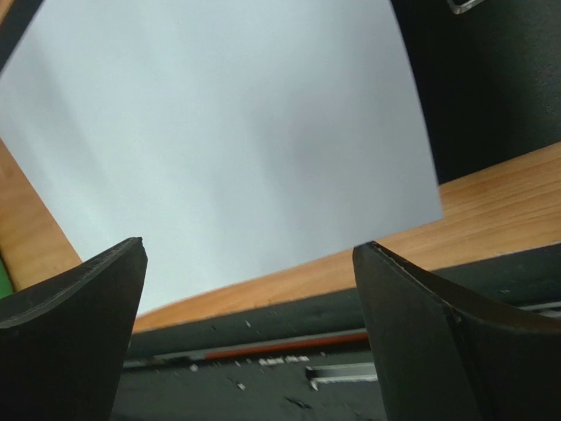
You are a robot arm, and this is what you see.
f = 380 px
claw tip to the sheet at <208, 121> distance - 9.1 cm
